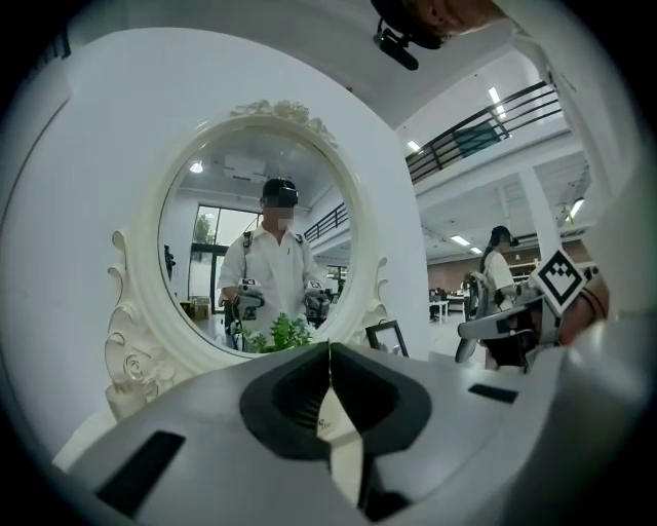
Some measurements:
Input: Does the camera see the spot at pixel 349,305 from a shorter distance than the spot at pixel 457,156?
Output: Yep.
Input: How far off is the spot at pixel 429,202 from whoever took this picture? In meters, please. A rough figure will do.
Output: About 2.50 meters.
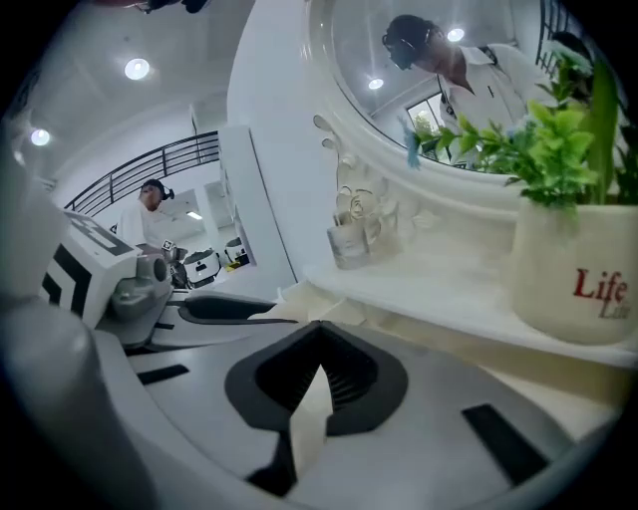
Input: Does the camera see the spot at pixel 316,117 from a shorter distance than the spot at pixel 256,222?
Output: Yep.
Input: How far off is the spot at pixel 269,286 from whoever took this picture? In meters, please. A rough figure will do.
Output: About 1.18 meters.
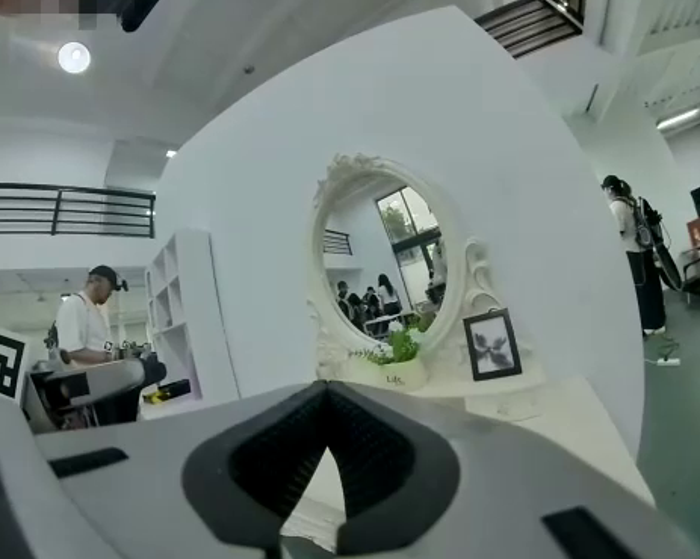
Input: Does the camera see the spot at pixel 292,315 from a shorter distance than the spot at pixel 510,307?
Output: Nope.
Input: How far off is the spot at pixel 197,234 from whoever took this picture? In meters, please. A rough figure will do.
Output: About 1.47 meters.
